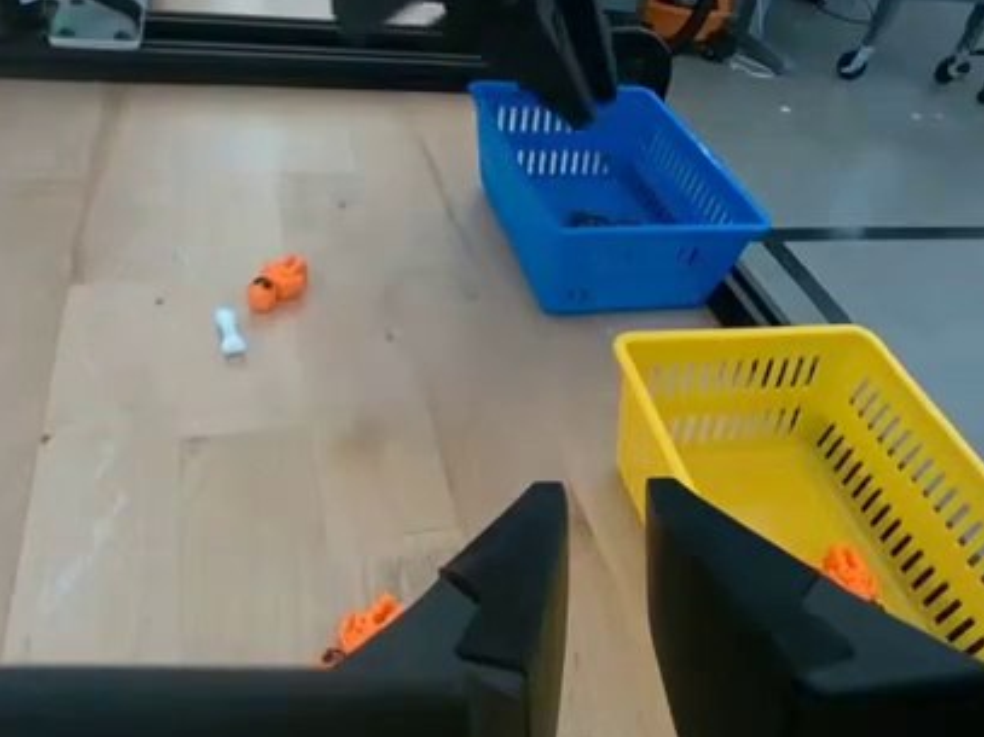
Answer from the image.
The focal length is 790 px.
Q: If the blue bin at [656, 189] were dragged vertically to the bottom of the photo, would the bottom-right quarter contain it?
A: yes
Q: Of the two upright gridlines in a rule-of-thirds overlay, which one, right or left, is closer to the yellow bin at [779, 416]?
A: right
